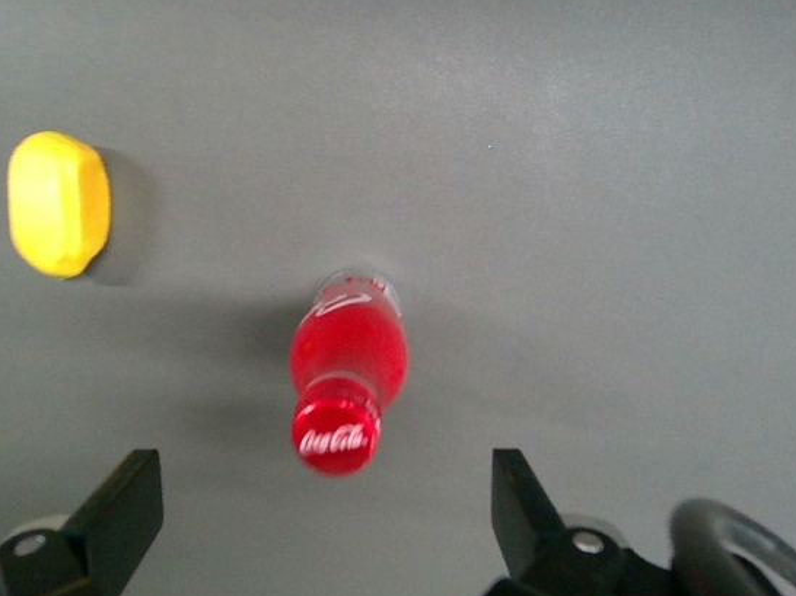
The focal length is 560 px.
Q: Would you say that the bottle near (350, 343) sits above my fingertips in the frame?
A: Yes.
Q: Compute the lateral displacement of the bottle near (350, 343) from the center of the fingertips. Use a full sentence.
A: The lateral move that lines the hand up with the bottle near (350, 343) is 0.8cm to the right.
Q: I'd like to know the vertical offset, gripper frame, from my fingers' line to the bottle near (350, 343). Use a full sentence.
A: To bring the jaws onto the bottle near (350, 343) vertically in the wrist view, the gripper should travel 1.9cm up.
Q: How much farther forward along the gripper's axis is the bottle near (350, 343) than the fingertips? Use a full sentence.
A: Along the gripper's pointing direction, the bottle near (350, 343) lies ahead of the fingertips by 5.3cm.
